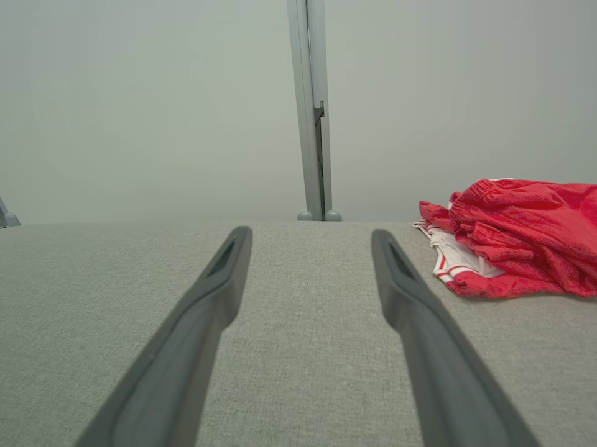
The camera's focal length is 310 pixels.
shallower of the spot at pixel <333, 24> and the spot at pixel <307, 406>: the spot at pixel <307, 406>
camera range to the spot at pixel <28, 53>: 72cm
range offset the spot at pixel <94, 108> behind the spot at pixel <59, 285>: 39cm
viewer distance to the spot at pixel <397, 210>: 71cm
